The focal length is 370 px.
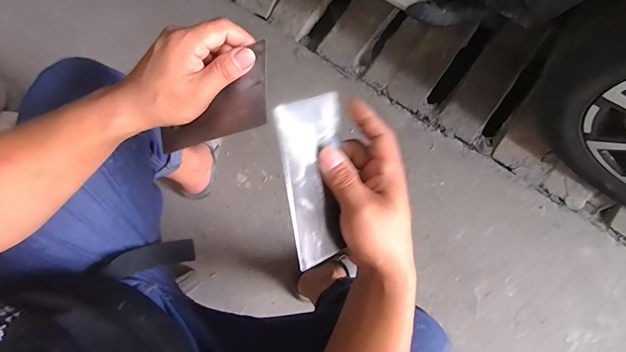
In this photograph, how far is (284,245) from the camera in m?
0.848

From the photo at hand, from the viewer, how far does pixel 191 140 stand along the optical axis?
35.5cm

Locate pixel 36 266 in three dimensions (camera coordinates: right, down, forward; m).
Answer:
(-0.314, 0.103, 0.417)

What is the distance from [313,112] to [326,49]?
2.455 ft

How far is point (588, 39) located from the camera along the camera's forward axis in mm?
543

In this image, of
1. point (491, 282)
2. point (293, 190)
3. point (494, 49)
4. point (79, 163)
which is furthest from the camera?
point (494, 49)

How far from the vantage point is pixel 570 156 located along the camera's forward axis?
0.750 metres

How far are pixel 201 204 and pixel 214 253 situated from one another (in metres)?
0.119

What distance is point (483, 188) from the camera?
0.851m

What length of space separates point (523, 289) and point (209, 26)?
852mm

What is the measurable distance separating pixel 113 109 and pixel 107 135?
0.025 m

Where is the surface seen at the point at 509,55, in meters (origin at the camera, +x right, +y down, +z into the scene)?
(0.501, -0.307, 0.937)

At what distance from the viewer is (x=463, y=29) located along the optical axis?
0.959m

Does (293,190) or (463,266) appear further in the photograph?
(463,266)

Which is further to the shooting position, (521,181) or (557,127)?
(521,181)

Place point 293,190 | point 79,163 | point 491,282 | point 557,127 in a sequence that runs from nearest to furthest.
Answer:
point 293,190 < point 79,163 < point 557,127 < point 491,282

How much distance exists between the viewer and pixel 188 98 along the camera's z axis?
30.4 centimetres

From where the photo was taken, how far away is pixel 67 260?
0.430 metres

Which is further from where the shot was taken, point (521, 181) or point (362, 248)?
point (521, 181)

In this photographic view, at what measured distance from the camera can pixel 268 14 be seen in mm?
1005

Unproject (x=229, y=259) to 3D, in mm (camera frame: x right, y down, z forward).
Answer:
(-195, 195, 854)

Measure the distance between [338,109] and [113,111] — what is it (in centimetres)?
18.8

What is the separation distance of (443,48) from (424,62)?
0.061m
